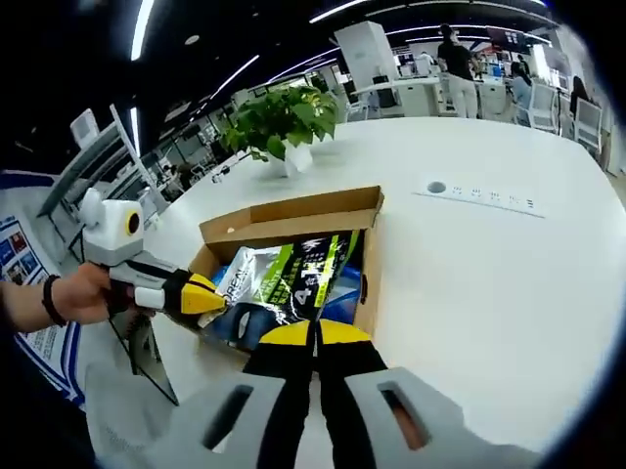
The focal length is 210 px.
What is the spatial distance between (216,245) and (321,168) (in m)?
0.41

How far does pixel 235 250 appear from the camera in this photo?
0.33 meters

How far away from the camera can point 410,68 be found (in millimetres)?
3300

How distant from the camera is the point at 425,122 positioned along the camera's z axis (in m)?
0.65

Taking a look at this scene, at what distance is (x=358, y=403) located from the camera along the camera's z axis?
43 millimetres

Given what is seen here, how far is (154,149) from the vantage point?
4314mm

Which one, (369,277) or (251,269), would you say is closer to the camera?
(369,277)

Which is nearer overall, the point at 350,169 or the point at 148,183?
the point at 350,169

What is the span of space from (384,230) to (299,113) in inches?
14.85

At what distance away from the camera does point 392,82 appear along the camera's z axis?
247.6 centimetres

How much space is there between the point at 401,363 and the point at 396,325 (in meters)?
0.05

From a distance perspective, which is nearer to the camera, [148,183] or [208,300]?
[208,300]

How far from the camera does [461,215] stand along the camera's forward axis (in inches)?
11.17

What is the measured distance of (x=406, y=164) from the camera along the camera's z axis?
1.518 feet

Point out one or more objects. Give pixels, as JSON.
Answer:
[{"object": "sleek white table", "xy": [489, 283]}]

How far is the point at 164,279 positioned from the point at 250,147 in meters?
0.50

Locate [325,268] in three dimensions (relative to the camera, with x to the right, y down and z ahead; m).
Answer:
(0.010, 0.032, 0.175)

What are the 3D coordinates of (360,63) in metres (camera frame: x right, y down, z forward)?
(1.131, -4.057, 3.680)
